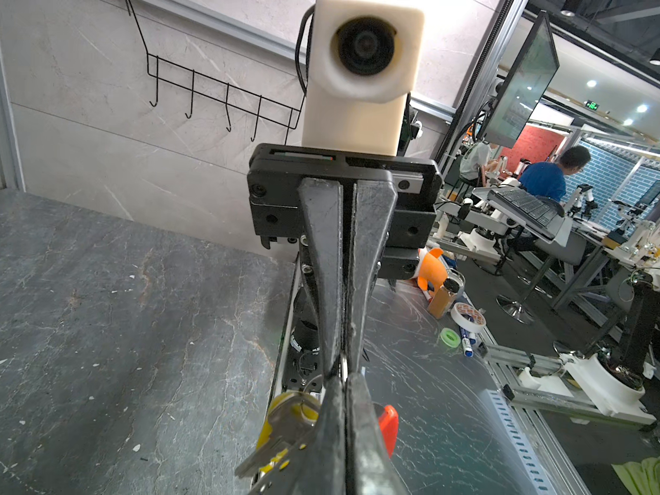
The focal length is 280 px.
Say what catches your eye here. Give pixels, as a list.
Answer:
- yellow tag (264, 432)

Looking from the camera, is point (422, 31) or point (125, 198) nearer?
point (422, 31)

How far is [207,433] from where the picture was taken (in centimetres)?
41.0

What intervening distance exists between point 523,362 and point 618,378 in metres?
0.20

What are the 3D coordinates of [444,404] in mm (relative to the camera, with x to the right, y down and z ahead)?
(230, 291, 552)

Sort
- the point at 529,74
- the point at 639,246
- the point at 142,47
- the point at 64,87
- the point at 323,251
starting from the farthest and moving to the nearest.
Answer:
the point at 639,246
the point at 64,87
the point at 142,47
the point at 529,74
the point at 323,251

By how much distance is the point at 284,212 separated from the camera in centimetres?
15.1

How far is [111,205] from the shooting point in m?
0.79

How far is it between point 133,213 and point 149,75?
1.135ft

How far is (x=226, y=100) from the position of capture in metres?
0.66

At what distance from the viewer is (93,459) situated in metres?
0.36

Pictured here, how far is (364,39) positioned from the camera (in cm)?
8.8

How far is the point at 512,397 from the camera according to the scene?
23.34 inches

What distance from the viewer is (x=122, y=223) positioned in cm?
72.0

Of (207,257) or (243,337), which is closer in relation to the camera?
(243,337)

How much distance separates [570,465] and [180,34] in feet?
3.73

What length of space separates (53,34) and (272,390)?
32.35 inches

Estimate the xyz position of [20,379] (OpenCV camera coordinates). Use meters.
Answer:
(-0.409, 0.163, 0.404)
